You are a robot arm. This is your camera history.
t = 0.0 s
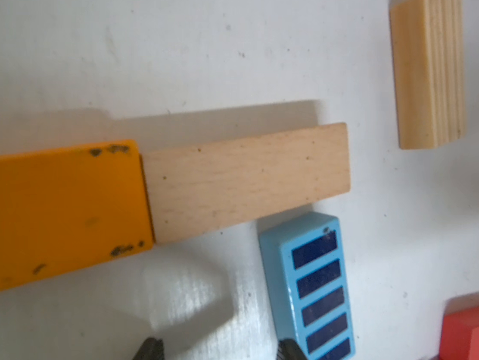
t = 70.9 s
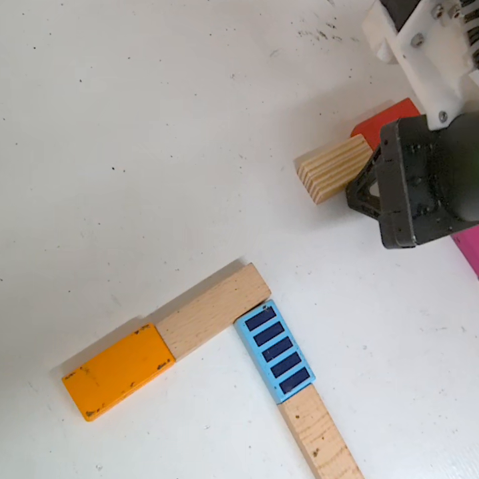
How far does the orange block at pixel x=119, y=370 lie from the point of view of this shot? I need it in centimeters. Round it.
26

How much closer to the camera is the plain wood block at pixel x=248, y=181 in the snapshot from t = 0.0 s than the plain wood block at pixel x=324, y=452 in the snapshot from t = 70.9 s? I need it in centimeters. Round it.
19

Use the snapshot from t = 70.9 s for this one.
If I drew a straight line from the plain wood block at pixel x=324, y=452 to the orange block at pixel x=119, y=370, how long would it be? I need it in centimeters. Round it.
13

